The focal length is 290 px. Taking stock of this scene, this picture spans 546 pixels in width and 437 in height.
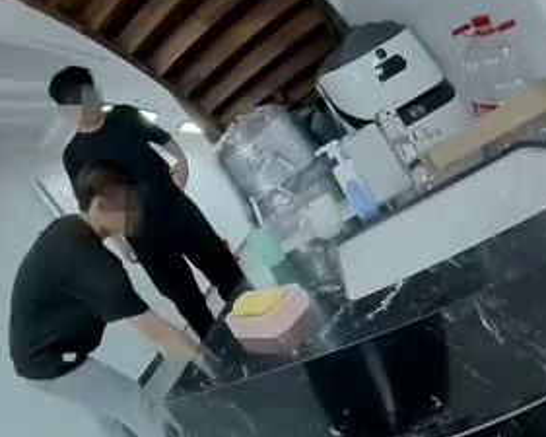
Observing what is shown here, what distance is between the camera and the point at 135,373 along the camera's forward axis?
1851 mm

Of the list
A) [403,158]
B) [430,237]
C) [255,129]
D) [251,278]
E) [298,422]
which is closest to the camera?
[298,422]

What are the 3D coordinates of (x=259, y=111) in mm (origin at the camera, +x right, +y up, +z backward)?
(-54, 569, -1644)

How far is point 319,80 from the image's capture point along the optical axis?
5.562ft

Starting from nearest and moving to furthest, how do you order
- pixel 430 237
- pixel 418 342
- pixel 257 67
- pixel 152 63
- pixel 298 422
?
pixel 418 342, pixel 298 422, pixel 430 237, pixel 152 63, pixel 257 67

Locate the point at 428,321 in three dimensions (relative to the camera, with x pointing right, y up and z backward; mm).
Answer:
(146, -83, -261)

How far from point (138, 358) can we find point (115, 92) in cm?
258.8

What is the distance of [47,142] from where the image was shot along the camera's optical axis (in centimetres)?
224.7

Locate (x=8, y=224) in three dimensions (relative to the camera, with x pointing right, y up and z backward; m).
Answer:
(-1.833, 0.095, -1.584)

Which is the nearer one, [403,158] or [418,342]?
[418,342]

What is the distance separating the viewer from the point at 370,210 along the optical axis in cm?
63.4

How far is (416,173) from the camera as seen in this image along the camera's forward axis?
25.22 inches

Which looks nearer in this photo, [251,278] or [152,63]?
[251,278]

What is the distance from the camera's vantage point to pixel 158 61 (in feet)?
6.301

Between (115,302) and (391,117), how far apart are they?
0.810 meters

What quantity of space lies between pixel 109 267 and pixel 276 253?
0.478m

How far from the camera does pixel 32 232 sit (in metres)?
1.726

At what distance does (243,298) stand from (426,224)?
312 millimetres

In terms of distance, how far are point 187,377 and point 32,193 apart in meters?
2.379

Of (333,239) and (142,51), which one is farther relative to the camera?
(142,51)

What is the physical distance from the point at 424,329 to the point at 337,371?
0.311ft

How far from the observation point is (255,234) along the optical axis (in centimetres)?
72.5

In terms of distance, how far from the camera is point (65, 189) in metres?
2.223
